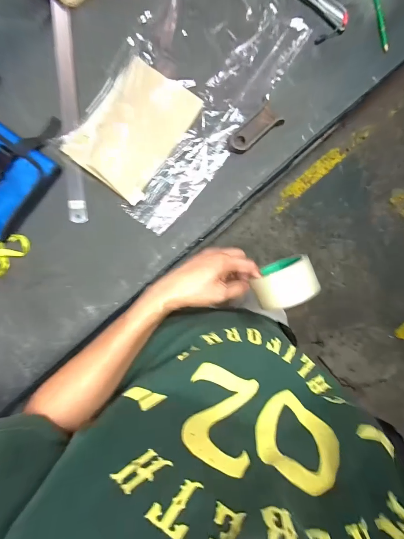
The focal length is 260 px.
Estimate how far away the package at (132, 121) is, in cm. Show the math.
Edges: (176, 81), (101, 181)
Real span ≈ 24.5 cm
Span in pixels = √((176 − 101)² + (181 − 81)²) = 125 px
Depth = focal length × real span / span in pixels = 260 × 24.5 / 125 = 51.0 cm
